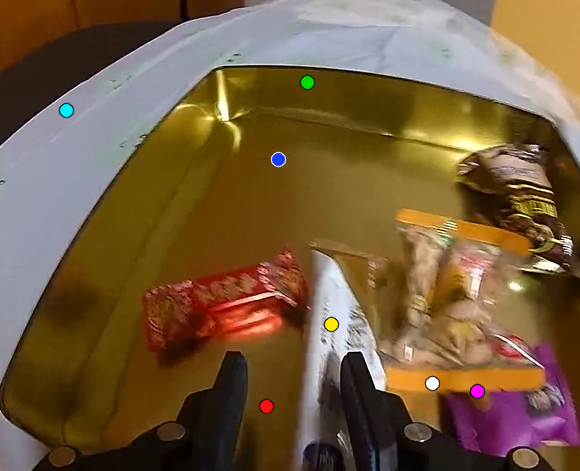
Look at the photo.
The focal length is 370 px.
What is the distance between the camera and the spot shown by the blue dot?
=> The spot shown by the blue dot sits about 10.4 inches away.
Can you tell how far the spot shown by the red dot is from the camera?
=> The camera is 6.0 inches from the spot shown by the red dot.
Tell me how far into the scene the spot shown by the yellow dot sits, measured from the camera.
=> 5.3 inches from the camera.
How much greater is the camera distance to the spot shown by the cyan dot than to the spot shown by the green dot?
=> 2.6 inches behind.
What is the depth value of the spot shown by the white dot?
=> The depth is 5.3 inches.
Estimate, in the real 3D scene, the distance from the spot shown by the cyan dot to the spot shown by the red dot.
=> Somewhere around 14.7 inches.
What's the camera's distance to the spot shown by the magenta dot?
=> About 5.0 inches.
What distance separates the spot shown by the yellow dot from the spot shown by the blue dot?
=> Around 6.2 inches, point to point.
